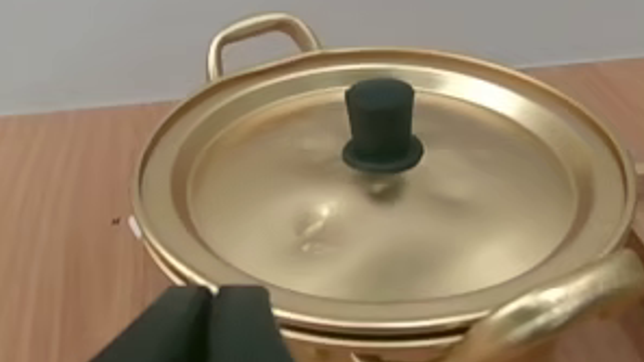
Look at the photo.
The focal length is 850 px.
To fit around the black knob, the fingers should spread 20 mm.
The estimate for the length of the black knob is 31 mm.
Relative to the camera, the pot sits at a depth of 268 mm.
